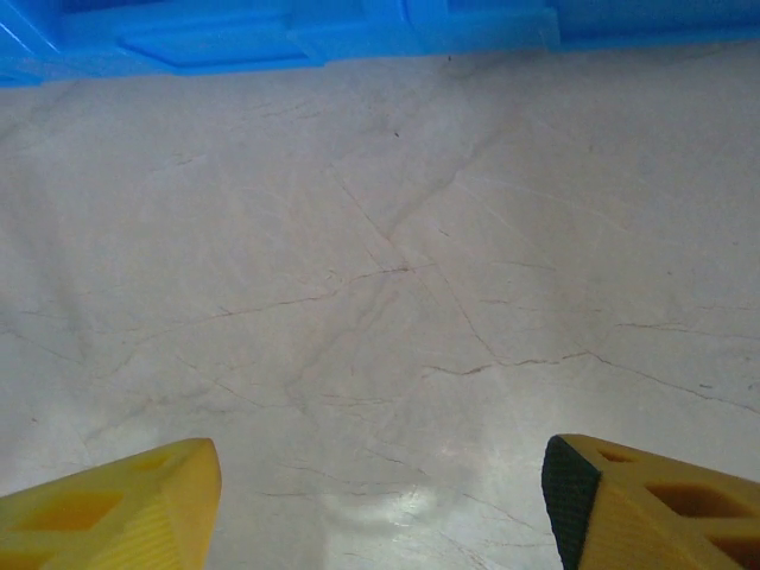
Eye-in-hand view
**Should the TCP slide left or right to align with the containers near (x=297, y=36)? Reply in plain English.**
It's left for the containers near (x=297, y=36).

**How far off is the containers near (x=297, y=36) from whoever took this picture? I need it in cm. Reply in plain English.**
15.3 centimetres from the camera.

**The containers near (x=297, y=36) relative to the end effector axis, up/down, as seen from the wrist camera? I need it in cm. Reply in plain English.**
Move 7.9 centimetres up.

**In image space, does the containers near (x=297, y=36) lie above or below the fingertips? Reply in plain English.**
In the frame, the containers near (x=297, y=36) is above the fingertips.

